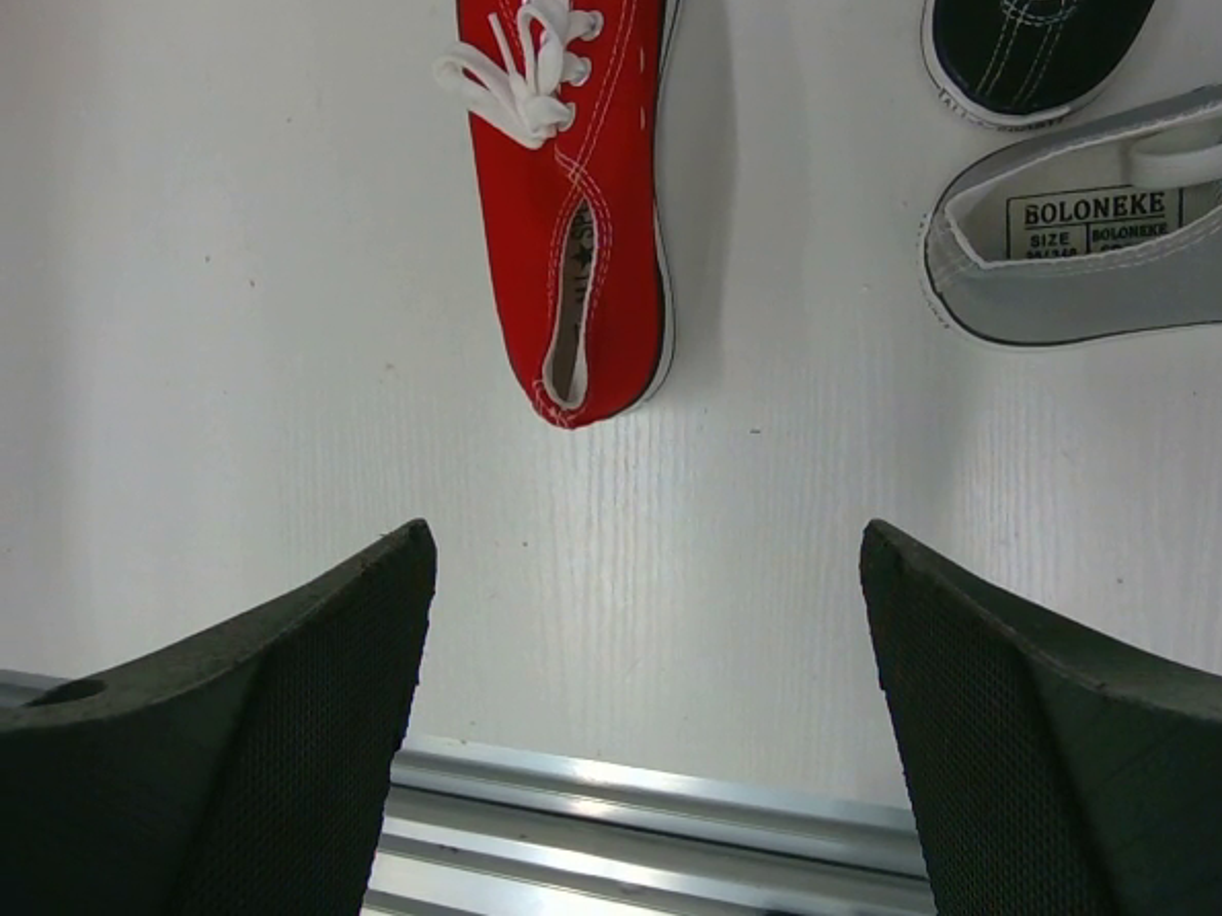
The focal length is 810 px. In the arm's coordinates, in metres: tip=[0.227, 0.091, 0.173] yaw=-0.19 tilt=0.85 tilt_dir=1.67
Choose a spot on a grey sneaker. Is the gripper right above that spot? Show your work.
Grey sneaker: at (1029, 237)
Where the gripper would land: (780, 455)
Gap right in the picture ≈ 0.084 m
Gap up in the picture ≈ 0.074 m
Picture right, in the arm's axes = (cos(yaw), sin(yaw)) = (cos(-0.19), sin(-0.19)) = (0.982, -0.189)
Picture up, in the arm's axes = (-sin(yaw), cos(yaw)) = (0.189, 0.982)
Move = gap right × picture right + gap up × picture up = 0.084 × (0.982, -0.189) + 0.074 × (0.189, 0.982) = (0.096, 0.057) m
New position = tip + move = (0.227, 0.091) + (0.096, 0.057) = (0.323, 0.148) m
Length of the move = √(0.096² + 0.057²) = 0.112 m
Lined up (within 0.02 m)? 0.112 ≥ 0.02, so no
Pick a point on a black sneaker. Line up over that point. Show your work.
Black sneaker: at (1034, 13)
Where the gripper would land: (780, 455)
Gap right in the picture ≈ 0.076 m
Gap up in the picture ≈ 0.119 m
Picture right, in the arm's axes = (cos(yaw), sin(yaw)) = (cos(-0.19), sin(-0.19)) = (0.982, -0.189)
Picture up, in the arm's axes = (-sin(yaw), cos(yaw)) = (0.189, 0.982)
Move = gap right × picture right + gap up × picture up = 0.076 × (0.982, -0.189) + 0.119 × (0.189, 0.982) = (0.097, 0.102) m
New position = tip + move = (0.227, 0.091) + (0.097, 0.102) = (0.324, 0.193) m
Length of the move = √(0.097² + 0.102²) = 0.141 m
Already lined up (within 0.02 m)? 0.141 ≥ 0.02, so no
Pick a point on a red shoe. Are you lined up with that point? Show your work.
Red shoe: at (567, 13)
Where the gripper would land: (780, 455)
Gap right in the picture ≈ -0.060 m
Gap up in the picture ≈ 0.149 m
Picture right, in the arm's axes = (cos(yaw), sin(yaw)) = (cos(-0.19), sin(-0.19)) = (0.982, -0.189)
Picture up, in the arm's axes = (-sin(yaw), cos(yaw)) = (0.189, 0.982)
Move = gap right × picture right + gap up × picture up = -0.060 × (0.982, -0.189) + 0.149 × (0.189, 0.982) = (-0.031, 0.158) m
New position = tip + move = (0.227, 0.091) + (-0.031, 0.158) = (0.196, 0.249) m
Length of the move = √((-0.031)² + 0.158²) = 0.161 m
Lined up (within 0.02 m)? 0.161 ≥ 0.02, so no
